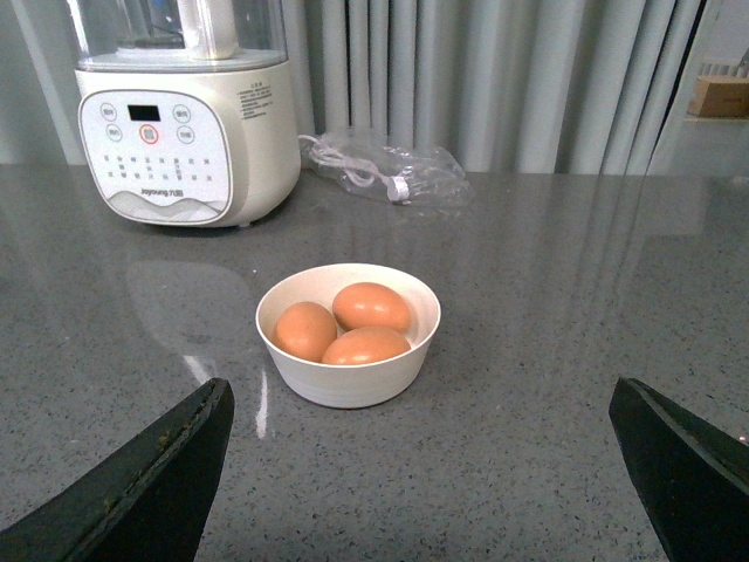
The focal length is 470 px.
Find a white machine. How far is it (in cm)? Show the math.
Location: (189, 122)
Edge pixels: (80, 119), (292, 100)
Span in the image = √((292 − 80)² + (119 − 100)²) = 213 px
Real span ≈ 21.1 cm
Depth = focal length × real span / span in the image = 470 × 21.1 / 213 = 46.6 cm
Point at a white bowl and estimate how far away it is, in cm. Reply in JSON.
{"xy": [329, 385], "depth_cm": 27.0}
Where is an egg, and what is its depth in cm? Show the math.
Location: (370, 344)
Edge pixels: (324, 352), (405, 338)
Span in the image = √((405 − 324)² + (352 − 338)²) = 82 px
Real span ≈ 5.0 cm
Depth = focal length × real span / span in the image = 470 × 5.0 / 82 = 28.7 cm
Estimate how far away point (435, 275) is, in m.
0.44
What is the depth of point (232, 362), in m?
0.33
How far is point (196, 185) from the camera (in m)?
0.46
